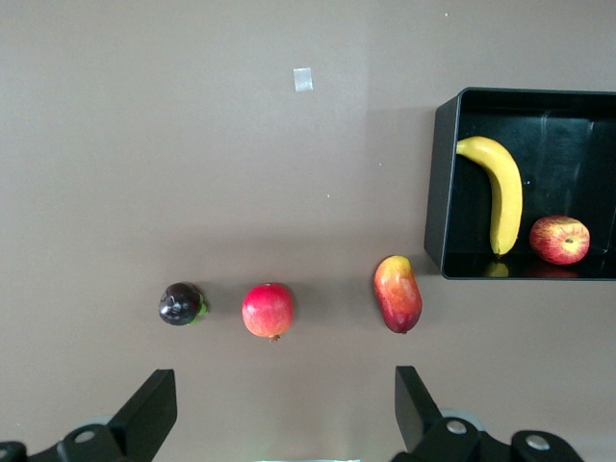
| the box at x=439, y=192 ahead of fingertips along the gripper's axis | 36 cm |
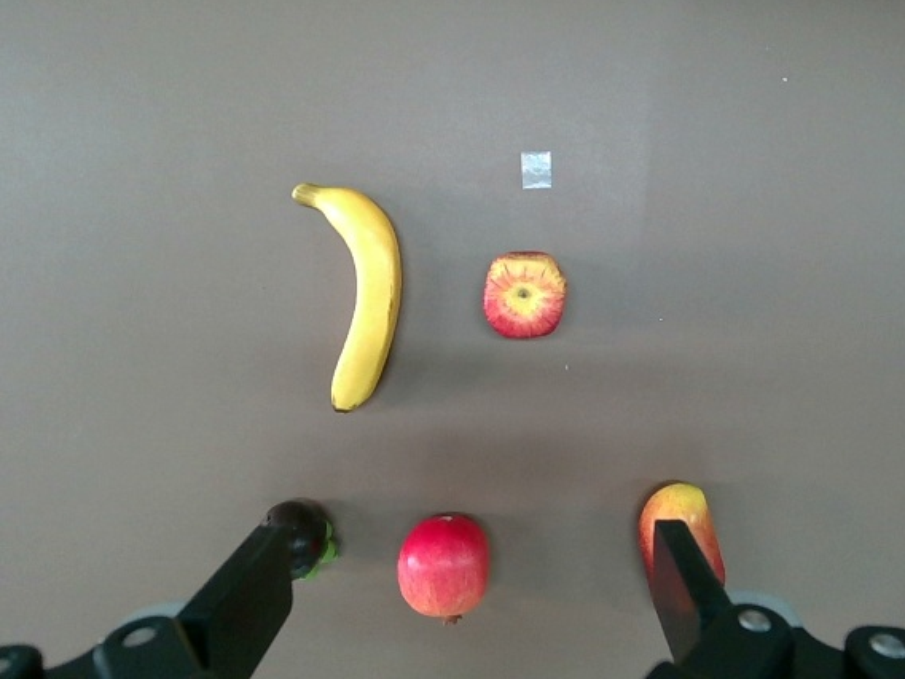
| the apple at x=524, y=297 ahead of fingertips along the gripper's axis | 30 cm |
